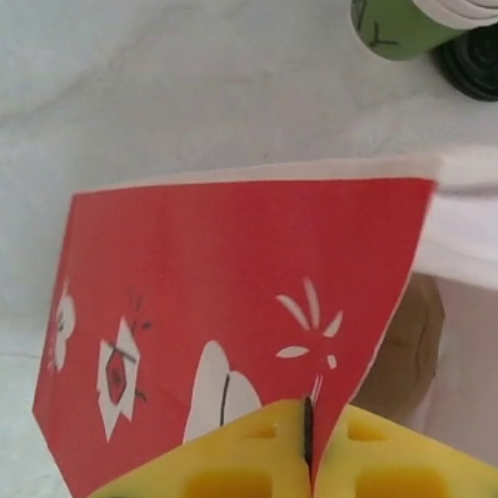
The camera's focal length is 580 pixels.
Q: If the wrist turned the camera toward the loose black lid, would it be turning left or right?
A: Right.
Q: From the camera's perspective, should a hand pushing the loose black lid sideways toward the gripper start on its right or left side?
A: Right.
